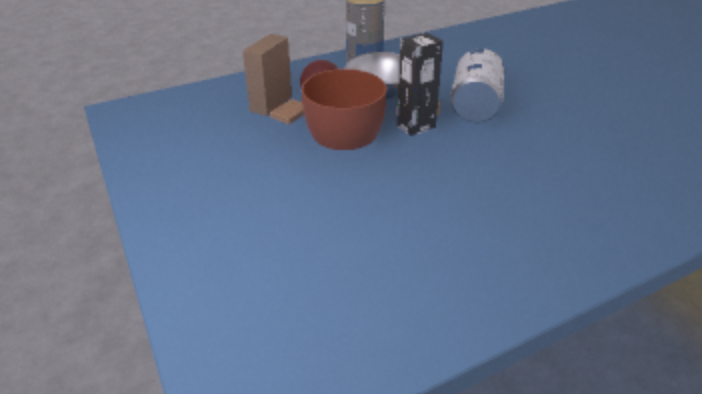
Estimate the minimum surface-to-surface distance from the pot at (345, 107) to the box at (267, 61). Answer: 0.066 m
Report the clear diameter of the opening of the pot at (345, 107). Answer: 0.113 m
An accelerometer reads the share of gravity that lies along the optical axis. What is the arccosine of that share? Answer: 52 degrees
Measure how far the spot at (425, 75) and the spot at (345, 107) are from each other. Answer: 0.147 m
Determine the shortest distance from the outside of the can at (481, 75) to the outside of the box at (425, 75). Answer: 0.031 m
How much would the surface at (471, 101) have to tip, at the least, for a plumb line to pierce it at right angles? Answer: 90 degrees
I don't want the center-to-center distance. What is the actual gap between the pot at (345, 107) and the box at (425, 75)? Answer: 0.019 m
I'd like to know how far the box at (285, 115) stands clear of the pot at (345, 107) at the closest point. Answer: 0.026 m
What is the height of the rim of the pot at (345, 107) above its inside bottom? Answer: 0.069 m
